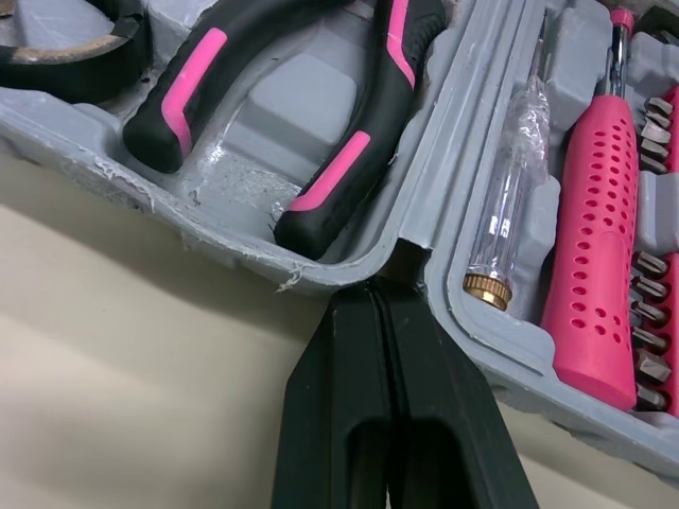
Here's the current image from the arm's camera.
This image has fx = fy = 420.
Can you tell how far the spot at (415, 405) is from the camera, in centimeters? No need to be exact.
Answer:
About 6 centimeters.
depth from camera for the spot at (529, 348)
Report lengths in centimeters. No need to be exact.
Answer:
About 8 centimeters.
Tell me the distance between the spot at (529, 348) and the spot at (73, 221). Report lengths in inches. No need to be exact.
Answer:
About 4 inches.
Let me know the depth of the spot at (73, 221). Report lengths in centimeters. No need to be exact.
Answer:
About 9 centimeters.
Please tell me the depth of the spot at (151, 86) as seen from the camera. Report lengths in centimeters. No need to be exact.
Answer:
About 10 centimeters.
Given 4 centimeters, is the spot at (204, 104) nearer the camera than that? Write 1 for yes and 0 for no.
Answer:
0
